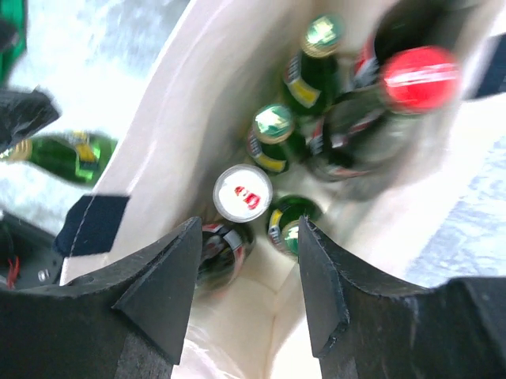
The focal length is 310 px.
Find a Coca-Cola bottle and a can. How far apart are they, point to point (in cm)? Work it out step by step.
Coca-Cola bottle: at (412, 24), depth ≈ 19.4 cm
Can: at (243, 189), depth ≈ 28.3 cm
Difference in the image plane ≈ 15.3 cm
Depth difference = 28.3 - 19.4 = 8.9 cm
Straight-line distance = sqrt(difference in the image plane^2 + depth difference^2) = sqrt(15.3^2 + 8.9^2) = 17.7 cm
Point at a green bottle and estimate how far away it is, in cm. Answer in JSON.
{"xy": [76, 155], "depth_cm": 31.0}
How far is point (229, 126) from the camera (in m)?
0.310
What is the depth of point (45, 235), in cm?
43.8
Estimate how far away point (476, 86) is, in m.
0.174
